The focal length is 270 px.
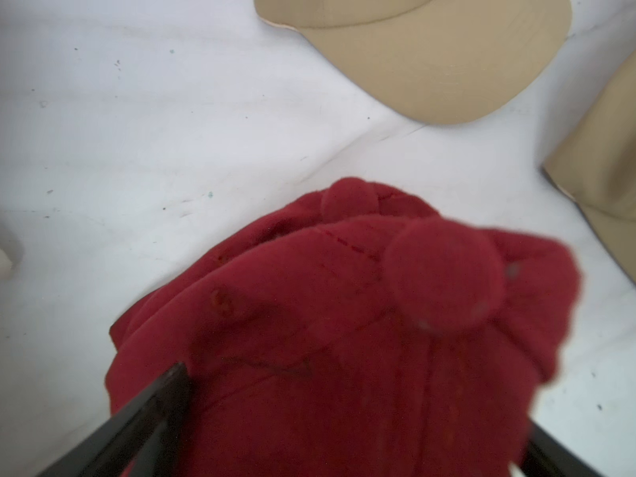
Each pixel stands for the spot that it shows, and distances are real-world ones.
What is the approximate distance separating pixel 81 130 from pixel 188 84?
2.66 inches

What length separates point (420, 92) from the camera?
165 millimetres

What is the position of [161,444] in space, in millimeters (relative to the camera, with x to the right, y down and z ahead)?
(-42, 52, 75)

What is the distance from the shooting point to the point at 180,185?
0.159 metres

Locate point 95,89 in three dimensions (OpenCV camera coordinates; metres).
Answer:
(-0.136, -0.085, 0.160)

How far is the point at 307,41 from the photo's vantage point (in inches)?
6.72

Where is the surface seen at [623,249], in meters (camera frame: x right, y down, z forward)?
(0.198, 0.006, 0.172)

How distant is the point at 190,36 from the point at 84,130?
0.276 feet

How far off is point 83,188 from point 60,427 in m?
0.122

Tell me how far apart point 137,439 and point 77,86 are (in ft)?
0.623

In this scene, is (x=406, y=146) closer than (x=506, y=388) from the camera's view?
No

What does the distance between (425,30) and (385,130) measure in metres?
0.059

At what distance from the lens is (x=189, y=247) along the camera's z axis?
0.515 feet

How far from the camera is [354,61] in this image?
0.542 feet

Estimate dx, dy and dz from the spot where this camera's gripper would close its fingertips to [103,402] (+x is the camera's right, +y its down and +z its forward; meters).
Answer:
(-0.119, 0.037, 0.053)

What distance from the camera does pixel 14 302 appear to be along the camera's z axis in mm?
151

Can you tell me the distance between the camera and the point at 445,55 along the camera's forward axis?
0.161 meters

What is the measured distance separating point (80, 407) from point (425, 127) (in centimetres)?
25.3

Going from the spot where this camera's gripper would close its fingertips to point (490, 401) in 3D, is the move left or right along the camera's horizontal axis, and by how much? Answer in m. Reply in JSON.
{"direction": "right", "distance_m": 0.039}

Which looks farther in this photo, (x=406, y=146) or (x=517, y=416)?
(x=406, y=146)

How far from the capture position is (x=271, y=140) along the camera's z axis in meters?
0.164

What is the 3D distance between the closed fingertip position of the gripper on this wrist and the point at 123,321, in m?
0.122

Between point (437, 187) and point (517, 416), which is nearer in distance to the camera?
point (517, 416)

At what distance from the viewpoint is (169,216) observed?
0.157m

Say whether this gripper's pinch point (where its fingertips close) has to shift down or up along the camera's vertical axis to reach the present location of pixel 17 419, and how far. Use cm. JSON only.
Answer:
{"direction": "down", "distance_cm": 4.3}
